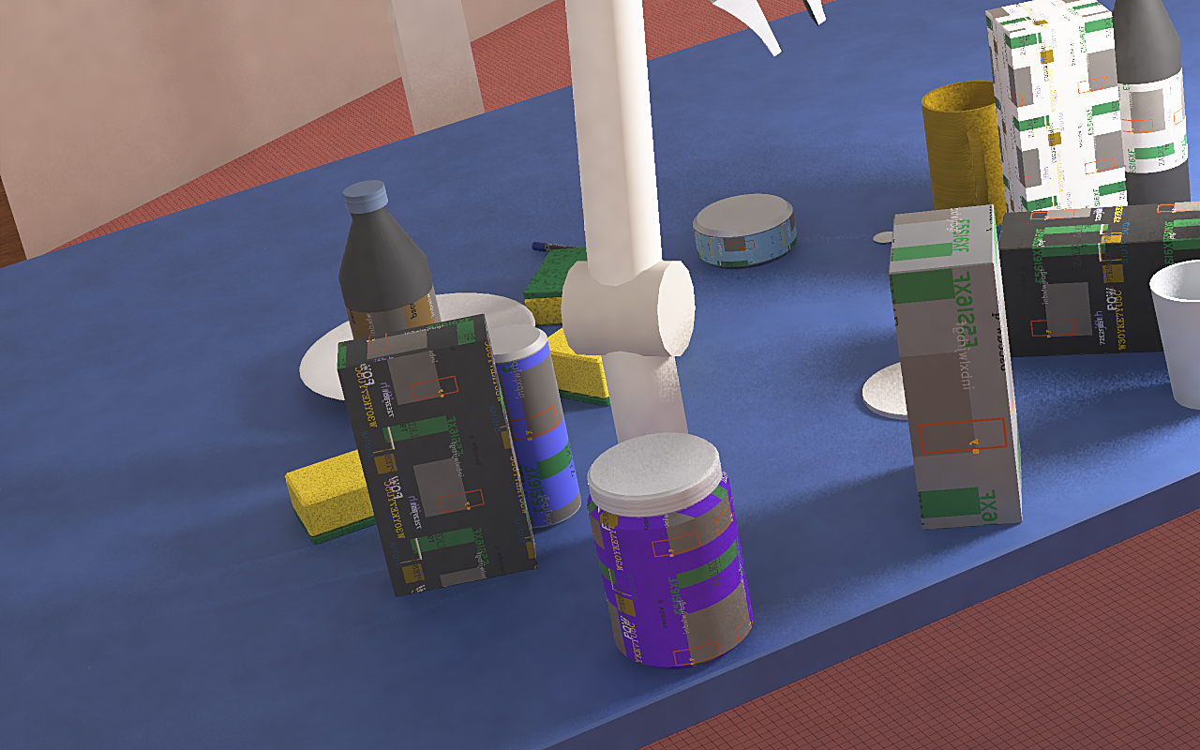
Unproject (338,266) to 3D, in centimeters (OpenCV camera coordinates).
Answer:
(-23.7, -9.8, 200.8)

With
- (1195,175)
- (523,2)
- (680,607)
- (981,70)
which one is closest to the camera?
(680,607)

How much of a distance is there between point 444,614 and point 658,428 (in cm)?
18.6

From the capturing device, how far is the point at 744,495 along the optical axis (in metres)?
1.50

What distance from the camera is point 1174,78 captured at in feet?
5.71

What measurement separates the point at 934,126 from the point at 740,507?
1.536ft

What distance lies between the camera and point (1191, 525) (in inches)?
110.51

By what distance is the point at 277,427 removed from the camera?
1728 millimetres

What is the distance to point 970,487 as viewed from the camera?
1.40m

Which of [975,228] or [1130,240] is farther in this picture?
[1130,240]

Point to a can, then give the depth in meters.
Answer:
[536, 424], 1.470 meters

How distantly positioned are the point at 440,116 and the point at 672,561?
232.4 centimetres

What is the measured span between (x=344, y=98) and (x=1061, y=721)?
2.92 m

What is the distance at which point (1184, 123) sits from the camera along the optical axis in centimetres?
176.7

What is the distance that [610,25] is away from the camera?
1319mm

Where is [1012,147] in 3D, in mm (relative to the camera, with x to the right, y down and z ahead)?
(318, -176, 1711)

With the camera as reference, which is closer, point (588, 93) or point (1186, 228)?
point (588, 93)

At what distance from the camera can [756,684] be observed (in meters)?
1.33
